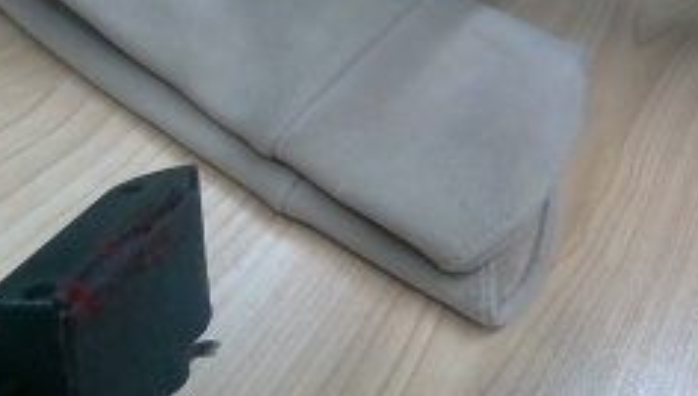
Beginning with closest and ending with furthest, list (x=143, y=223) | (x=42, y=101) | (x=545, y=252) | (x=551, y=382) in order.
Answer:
(x=143, y=223) < (x=551, y=382) < (x=545, y=252) < (x=42, y=101)

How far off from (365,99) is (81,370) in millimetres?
103

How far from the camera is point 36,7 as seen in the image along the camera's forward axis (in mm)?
194

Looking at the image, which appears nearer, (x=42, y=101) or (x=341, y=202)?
(x=341, y=202)

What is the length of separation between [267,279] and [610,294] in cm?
8.2

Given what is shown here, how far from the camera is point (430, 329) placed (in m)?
0.143

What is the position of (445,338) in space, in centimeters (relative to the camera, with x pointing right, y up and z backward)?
(2.2, -3.1, -14.2)

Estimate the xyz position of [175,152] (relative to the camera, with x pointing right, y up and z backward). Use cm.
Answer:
(-4.5, 1.2, -17.1)

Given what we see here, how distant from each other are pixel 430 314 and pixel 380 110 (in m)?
0.050

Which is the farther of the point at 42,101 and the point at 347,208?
the point at 42,101

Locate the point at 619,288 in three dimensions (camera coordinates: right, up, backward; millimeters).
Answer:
(67, -22, -153)

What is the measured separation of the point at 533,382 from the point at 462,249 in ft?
0.106

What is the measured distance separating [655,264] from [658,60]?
3.60 inches

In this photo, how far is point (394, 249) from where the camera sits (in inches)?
5.94

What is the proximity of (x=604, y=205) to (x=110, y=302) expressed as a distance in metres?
0.137

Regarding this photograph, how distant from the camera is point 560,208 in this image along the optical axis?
0.552 feet

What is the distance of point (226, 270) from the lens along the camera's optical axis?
0.489 feet

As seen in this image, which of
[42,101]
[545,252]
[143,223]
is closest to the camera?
[143,223]

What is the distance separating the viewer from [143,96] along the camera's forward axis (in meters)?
0.177

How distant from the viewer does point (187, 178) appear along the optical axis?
9.4 cm

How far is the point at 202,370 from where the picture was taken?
134mm

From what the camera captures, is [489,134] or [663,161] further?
[663,161]

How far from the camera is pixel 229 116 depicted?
16.2 centimetres
